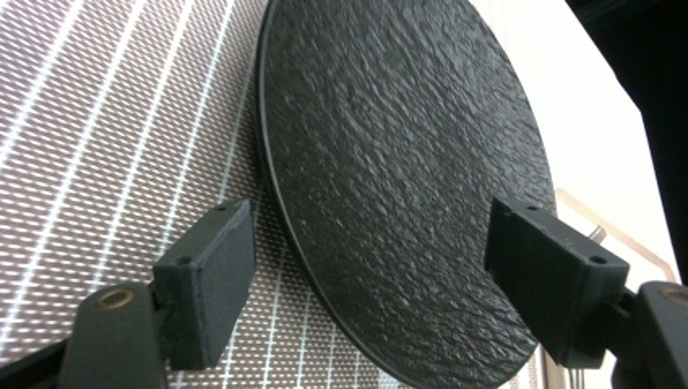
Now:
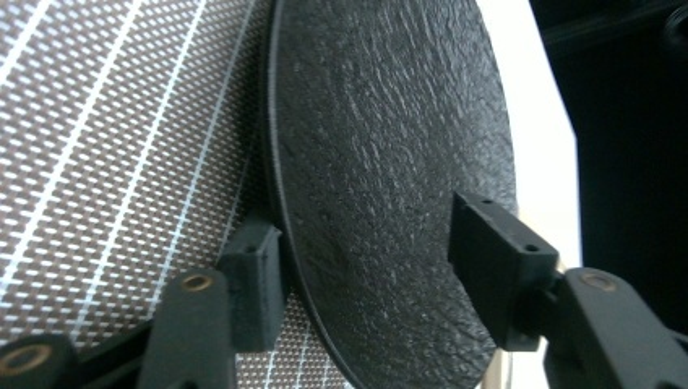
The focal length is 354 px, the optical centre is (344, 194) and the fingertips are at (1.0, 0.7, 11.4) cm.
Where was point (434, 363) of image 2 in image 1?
[466, 347]
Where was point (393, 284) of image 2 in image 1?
[413, 274]
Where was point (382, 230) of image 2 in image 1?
[396, 227]
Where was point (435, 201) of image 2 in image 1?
[455, 195]
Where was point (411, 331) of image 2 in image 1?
[437, 317]
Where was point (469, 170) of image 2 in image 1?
[492, 162]
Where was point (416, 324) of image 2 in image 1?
[443, 311]
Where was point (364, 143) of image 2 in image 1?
[367, 151]
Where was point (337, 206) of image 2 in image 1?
[343, 208]
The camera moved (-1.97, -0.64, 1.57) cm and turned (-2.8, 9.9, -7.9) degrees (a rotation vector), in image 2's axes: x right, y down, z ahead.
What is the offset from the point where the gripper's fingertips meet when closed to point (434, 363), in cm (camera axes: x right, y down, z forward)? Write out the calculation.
Same point in image 1: (466, 347)
Lens distortion: small
With the camera's turn undone = (466, 347) rotated by (2.8, -9.9, 7.9) degrees = (380, 332)
Shift in x = 380 - 434 = -54 px
Pixels from centre = 380 - 344 = 36 px
Depth = (focal length * move right - pixels from centre * move ahead) / shift = (354 * (-1.97) - 36 * 1.57) / (-54) = (-697.38 - 56.52) / (-54) = -753.9 / (-54) = 14.0 cm
Right of the camera = (x - centre x) * depth / focal length = (434 - 344) * 14.0 / 354 = 3.6 cm
Down from the camera = (y - centre y) * depth / focal length = (363 - 194) * 14.0 / 354 = 6.7 cm
Offset = (right, down, depth) - fingertips = (3.6, 6.7, 14.0) - (1.0, 0.7, 11.4) = (2.6, 6.0, 2.6) cm
Between the fingers? no
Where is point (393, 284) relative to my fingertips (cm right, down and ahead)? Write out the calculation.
Same point in image 1: (413, 274)
Lens distortion: small
With the camera's turn undone = (413, 274) rotated by (2.8, -9.9, 7.9) degrees = (341, 259)
Shift in x = 341 - 393 = -52 px
Pixels from centre = 341 - 344 = -3 px
Depth = (focal length * move right - pixels from centre * move ahead) / shift = (354 * (-1.97) - (-3) * 1.57) / (-52) = (-697.38 - (-4.71)) / (-52) = -692.67 / (-52) = 13.3 cm
Right of the camera = (x - centre x) * depth / focal length = (393 - 344) * 13.3 / 354 = 1.8 cm
Down from the camera = (y - centre y) * depth / focal length = (284 - 194) * 13.3 / 354 = 3.4 cm
Offset = (right, down, depth) - fingertips = (1.8, 3.4, 13.3) - (1.0, 0.7, 11.4) = (0.8, 2.7, 1.9) cm
Between the fingers? no
